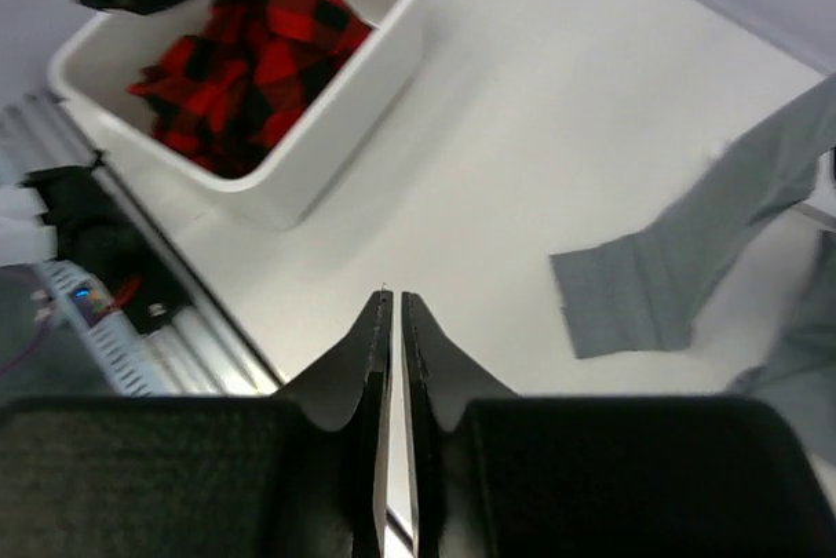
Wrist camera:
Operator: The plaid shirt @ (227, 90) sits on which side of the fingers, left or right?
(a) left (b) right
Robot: a
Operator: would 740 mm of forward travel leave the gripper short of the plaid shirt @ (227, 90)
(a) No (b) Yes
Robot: a
